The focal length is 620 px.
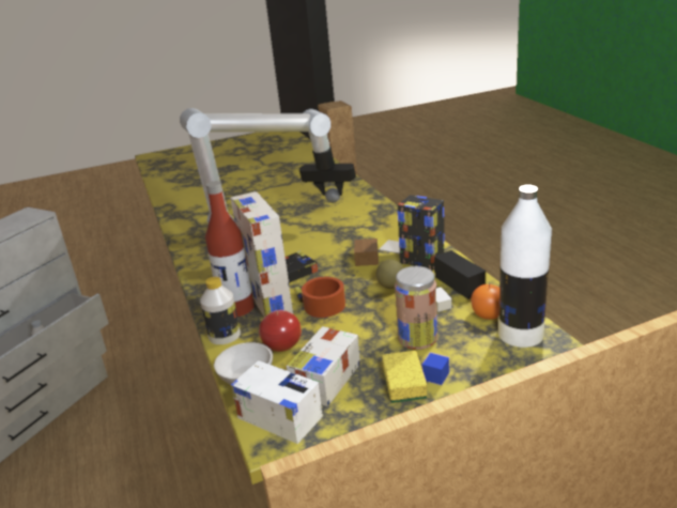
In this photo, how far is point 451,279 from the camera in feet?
4.549

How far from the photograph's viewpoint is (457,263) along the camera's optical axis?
1.384 metres

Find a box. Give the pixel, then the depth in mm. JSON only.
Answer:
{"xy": [299, 265], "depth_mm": 1500}

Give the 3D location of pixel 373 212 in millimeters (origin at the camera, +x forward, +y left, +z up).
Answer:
(1806, -103, 122)

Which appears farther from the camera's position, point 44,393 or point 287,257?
point 44,393

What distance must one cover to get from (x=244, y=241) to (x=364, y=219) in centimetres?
50.5

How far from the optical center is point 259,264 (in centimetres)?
128.3

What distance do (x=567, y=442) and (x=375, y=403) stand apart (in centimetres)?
34.0

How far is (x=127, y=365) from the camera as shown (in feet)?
9.108

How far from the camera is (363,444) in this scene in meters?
0.711

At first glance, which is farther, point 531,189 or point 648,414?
point 531,189

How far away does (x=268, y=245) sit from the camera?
127.4 centimetres

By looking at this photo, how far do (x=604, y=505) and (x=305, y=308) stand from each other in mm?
686

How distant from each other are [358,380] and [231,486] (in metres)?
1.183

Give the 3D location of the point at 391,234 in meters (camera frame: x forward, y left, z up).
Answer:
(1.666, -0.144, 0.052)

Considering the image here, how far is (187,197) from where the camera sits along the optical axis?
6.690 ft

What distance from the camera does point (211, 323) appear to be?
4.163 ft

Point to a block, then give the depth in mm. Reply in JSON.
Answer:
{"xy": [435, 368], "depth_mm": 1102}
